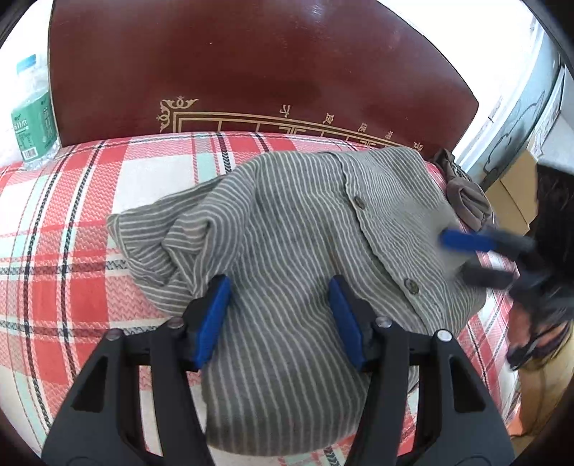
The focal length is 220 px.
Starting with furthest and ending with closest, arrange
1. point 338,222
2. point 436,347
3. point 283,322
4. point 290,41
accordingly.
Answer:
point 290,41 > point 338,222 > point 283,322 > point 436,347

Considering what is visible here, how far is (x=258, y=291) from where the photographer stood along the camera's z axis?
12.2 cm

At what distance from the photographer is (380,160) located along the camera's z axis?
20.6cm

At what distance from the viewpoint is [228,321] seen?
0.355 ft

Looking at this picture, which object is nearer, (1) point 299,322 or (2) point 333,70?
(1) point 299,322

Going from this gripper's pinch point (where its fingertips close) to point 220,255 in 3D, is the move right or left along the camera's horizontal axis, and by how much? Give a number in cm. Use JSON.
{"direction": "left", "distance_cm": 3.5}

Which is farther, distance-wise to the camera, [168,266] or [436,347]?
[168,266]

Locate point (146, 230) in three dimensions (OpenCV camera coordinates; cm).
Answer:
(-8.8, -0.1, 12.5)

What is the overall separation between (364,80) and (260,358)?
0.40 meters

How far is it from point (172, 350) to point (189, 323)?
0.02 meters

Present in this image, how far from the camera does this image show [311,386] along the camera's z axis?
84mm

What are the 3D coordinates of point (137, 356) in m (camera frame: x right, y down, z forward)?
(-0.056, 0.049, 0.062)

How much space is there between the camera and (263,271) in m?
0.13

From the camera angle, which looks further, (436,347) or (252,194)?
(252,194)

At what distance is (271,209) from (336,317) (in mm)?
83

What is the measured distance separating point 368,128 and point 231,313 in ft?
1.36

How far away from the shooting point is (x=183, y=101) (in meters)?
0.26

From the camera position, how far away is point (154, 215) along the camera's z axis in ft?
0.42

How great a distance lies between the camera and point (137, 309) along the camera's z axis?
12.1 cm

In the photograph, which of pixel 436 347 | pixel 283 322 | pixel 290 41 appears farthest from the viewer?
pixel 290 41

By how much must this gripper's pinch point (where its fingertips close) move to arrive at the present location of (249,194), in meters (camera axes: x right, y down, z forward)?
(-0.021, -0.059, 0.013)

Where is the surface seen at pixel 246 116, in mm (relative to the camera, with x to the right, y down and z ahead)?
(-54, -180, 311)

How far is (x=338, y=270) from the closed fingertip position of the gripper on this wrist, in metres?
0.04

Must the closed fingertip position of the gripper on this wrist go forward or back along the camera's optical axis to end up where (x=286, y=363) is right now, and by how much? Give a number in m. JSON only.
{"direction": "back", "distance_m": 0.038}

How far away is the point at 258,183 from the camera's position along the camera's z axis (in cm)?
15.5

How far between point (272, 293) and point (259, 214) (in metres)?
0.06
